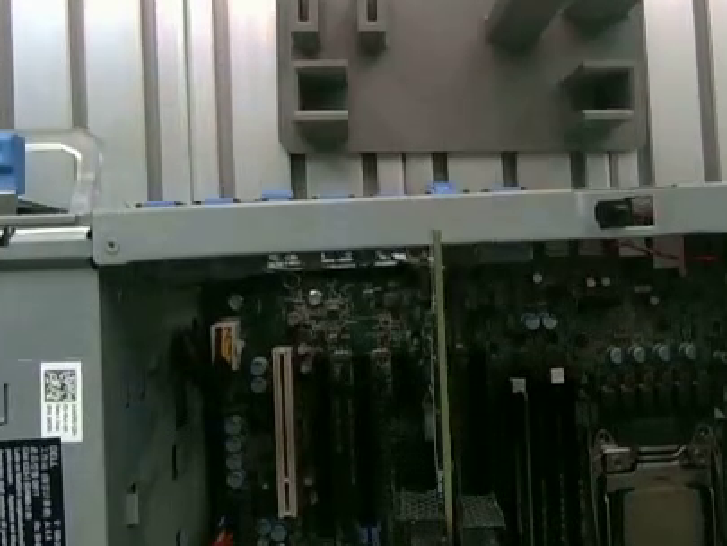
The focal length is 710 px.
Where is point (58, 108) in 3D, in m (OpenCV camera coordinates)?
(-0.167, -0.091, 0.397)

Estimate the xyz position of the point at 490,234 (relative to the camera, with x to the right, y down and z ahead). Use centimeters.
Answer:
(4.2, -1.3, 23.0)

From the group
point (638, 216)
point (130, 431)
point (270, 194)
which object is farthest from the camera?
point (270, 194)

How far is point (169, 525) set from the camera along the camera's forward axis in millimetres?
309

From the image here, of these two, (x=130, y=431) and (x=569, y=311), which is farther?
(x=569, y=311)

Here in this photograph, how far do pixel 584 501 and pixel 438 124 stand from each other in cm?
22.0

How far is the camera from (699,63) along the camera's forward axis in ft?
1.312

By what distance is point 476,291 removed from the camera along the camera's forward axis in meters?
0.382

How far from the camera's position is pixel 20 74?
397 millimetres

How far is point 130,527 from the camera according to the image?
26.0 cm

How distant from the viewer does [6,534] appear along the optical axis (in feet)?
0.767

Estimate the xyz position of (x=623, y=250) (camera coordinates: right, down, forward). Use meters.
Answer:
(0.132, -0.011, 0.354)

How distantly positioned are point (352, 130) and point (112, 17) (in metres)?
0.148

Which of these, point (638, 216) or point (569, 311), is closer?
point (638, 216)

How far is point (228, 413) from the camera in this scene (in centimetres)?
37.9

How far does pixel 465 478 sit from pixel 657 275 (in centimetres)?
15.2

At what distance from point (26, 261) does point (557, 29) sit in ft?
0.989

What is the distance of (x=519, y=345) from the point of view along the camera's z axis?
381 millimetres

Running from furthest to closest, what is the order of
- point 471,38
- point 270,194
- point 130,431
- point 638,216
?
point 471,38 > point 270,194 > point 130,431 > point 638,216

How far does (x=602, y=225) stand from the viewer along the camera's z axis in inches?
9.10

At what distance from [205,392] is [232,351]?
0.032 metres

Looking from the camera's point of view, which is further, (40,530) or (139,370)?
(139,370)

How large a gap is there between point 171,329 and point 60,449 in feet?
0.301
